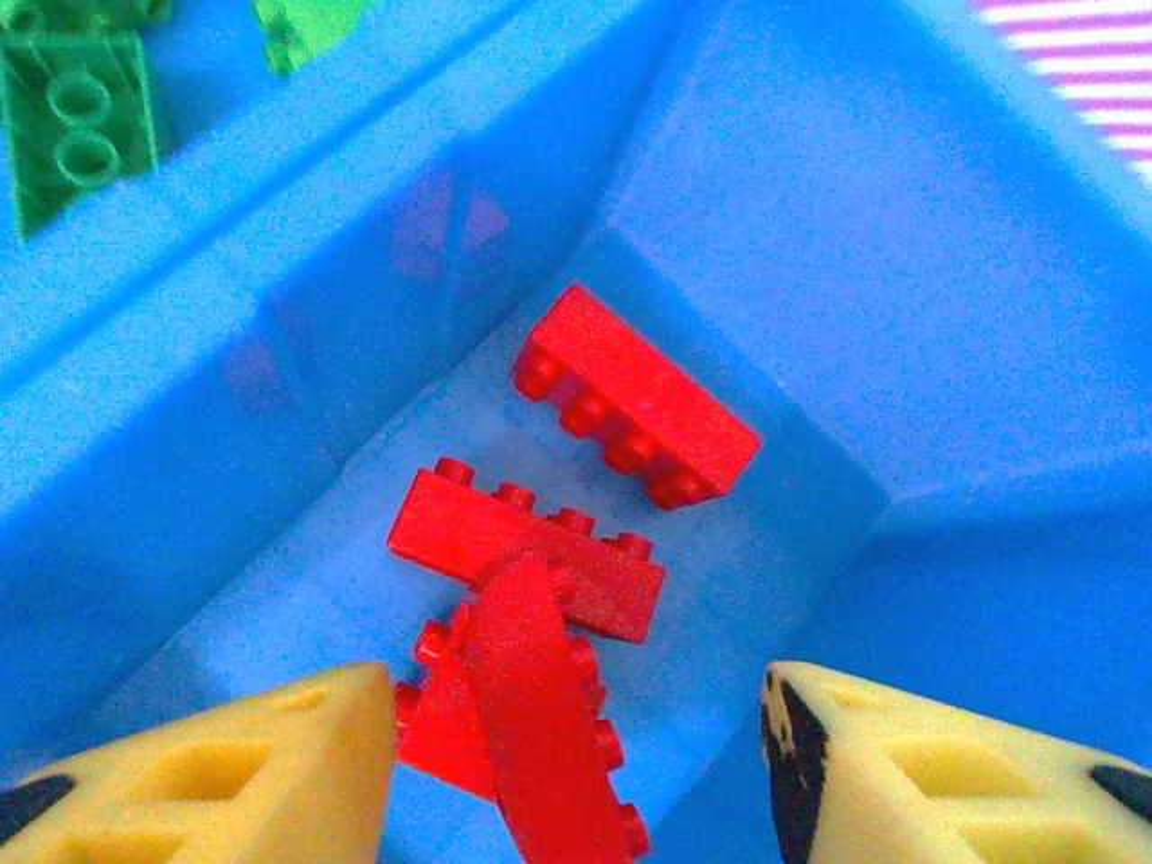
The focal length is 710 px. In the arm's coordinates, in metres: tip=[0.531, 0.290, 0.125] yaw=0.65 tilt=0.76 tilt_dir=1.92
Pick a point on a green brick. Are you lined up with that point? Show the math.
Green brick: pixel (74, 90)
Where the gripper would land, going straight down: (528, 683)
Offset right in the picture ≈ -0.105 m
Offset up in the picture ≈ 0.136 m
Picture right, in the arm's axes = (cos(yaw), sin(yaw)) = (cos(0.65), sin(0.65)) = (0.796, 0.605)
Picture up, in the arm's axes = (-sin(yaw), cos(yaw)) = (-0.605, 0.796)
Move = offset right × picture right + offset up × picture up = -0.105 × (0.796, 0.605) + 0.136 × (-0.605, 0.796) = (-0.166, 0.045) m
New position = tip + move = (0.531, 0.290) + (-0.166, 0.045) = (0.365, 0.335) m
Length of the move = √((-0.166)² + 0.045²) = 0.172 m
Lined up (within 0.02 m)? 0.172 ≥ 0.02, so no
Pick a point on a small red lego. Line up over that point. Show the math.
Small red lego: pixel (618, 391)
Where the gripper would land, going straight down: (528, 683)
Offset right in the picture ≈ 0.028 m
Offset up in the picture ≈ 0.065 m
Picture right, in the arm's axes = (cos(yaw), sin(yaw)) = (cos(0.65), sin(0.65)) = (0.796, 0.605)
Picture up, in the arm's axes = (-sin(yaw), cos(yaw)) = (-0.605, 0.796)
Move = offset right × picture right + offset up × picture up = 0.028 × (0.796, 0.605) + 0.065 × (-0.605, 0.796) = (-0.017, 0.069) m
New position = tip + move = (0.531, 0.290) + (-0.017, 0.069) = (0.514, 0.359) m
Length of the move = √((-0.017)² + 0.069²) = 0.071 m
Lined up before moving (within 0.02 m)? 0.071 ≥ 0.02, so no
